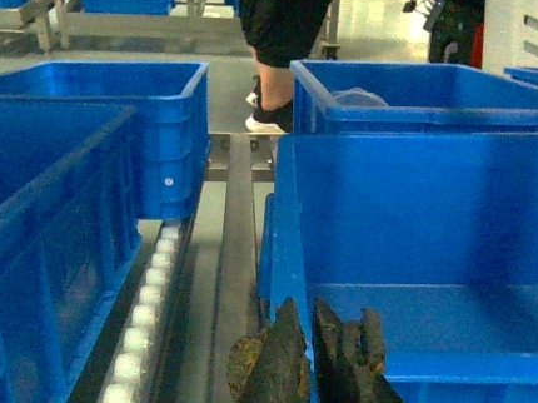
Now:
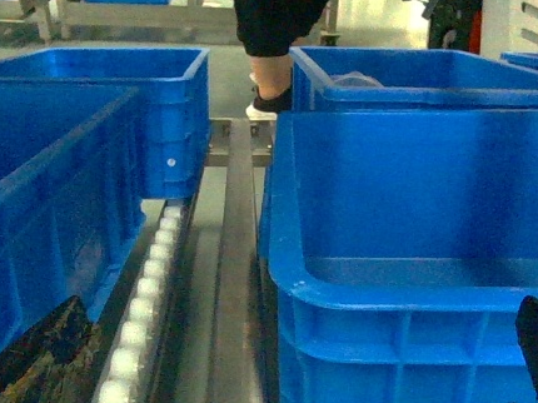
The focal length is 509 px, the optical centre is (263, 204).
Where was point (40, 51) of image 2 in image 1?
[37, 65]
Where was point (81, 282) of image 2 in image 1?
[74, 310]
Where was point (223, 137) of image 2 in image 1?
[222, 151]
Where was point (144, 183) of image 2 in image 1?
[140, 204]
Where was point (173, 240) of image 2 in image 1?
[170, 263]
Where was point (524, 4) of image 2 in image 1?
[526, 16]
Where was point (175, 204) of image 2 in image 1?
[173, 225]
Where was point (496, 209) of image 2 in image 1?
[504, 234]
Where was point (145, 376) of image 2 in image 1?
out of view
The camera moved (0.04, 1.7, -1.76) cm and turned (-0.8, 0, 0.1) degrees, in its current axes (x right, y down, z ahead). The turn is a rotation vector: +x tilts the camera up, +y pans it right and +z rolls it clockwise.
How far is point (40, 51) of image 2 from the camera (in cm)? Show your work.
Same point in image 1: (37, 65)
Lens distortion: small
With the camera's turn undone = (37, 65) rotated by (0.8, 0, -0.1) degrees = (36, 58)
Parallax in y = 58 - 51 = 7 px, too small to triangulate
Depth by eye ≈ 94.5 cm
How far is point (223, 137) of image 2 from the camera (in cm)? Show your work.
Same point in image 1: (222, 151)
Lens distortion: small
With the camera's turn undone = (222, 151) rotated by (0.8, 0, -0.1) degrees = (222, 144)
Parallax in y = 144 - 137 = 7 px, too small to triangulate
Depth by eye ≈ 105.9 cm
